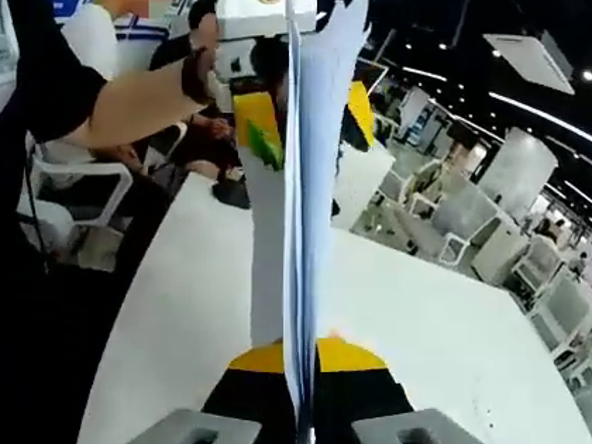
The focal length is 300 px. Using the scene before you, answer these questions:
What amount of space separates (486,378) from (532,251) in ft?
10.517

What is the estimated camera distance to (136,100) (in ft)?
1.022

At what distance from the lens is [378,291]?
569 mm

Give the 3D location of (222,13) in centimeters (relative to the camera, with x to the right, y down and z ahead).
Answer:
(-5.6, -15.2, 17.4)

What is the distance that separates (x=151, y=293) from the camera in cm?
33.0

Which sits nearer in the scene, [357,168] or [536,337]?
[536,337]

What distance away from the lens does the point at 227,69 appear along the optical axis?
7.37 inches

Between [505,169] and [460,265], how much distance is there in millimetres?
3793

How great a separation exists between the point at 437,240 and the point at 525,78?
2.590 m

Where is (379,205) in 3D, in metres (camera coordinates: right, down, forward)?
(0.829, -0.164, 2.856)

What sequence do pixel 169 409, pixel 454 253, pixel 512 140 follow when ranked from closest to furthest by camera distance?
pixel 169 409
pixel 454 253
pixel 512 140

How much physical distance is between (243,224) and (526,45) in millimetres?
3239

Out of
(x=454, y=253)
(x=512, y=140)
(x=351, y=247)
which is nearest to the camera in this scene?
(x=351, y=247)

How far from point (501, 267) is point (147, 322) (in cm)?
365.6

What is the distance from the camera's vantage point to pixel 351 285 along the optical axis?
0.542 m

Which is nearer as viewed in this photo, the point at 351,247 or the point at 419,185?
the point at 351,247

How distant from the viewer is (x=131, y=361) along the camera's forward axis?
248mm

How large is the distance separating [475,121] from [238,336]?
6.161 m

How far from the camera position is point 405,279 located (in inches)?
25.82

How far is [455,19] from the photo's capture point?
0.466 metres

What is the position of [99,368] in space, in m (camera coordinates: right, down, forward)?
(-0.196, 0.148, 0.220)

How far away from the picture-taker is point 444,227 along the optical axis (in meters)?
2.355

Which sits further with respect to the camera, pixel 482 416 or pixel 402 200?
pixel 402 200
